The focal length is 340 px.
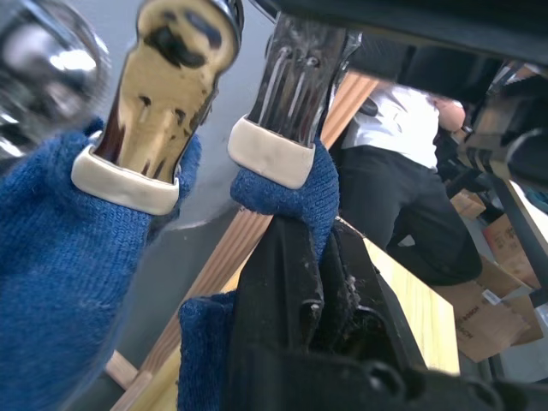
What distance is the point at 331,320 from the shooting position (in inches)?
2.56

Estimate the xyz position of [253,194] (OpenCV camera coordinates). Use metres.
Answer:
(-0.004, -0.002, 0.079)

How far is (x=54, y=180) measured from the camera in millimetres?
84

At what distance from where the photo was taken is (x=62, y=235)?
0.086 metres

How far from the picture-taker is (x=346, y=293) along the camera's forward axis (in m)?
0.064

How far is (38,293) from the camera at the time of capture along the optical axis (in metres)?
0.083

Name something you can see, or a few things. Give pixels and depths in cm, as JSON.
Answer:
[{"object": "person", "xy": [403, 172], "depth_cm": 97.8}, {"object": "blue sock", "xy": [51, 258], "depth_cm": 8.5}]

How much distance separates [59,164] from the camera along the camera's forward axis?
83 mm

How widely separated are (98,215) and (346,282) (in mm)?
63

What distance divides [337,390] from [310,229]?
3.7cm

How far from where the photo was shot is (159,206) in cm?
8.8

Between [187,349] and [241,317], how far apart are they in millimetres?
29

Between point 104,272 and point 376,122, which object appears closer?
point 104,272

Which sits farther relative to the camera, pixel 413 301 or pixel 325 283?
pixel 413 301

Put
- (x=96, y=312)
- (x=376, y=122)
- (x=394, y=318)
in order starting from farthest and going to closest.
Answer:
(x=376, y=122) > (x=96, y=312) > (x=394, y=318)

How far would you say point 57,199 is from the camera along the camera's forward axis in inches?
3.36

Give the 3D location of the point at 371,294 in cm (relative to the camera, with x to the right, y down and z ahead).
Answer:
(1.9, 1.7, 6.4)
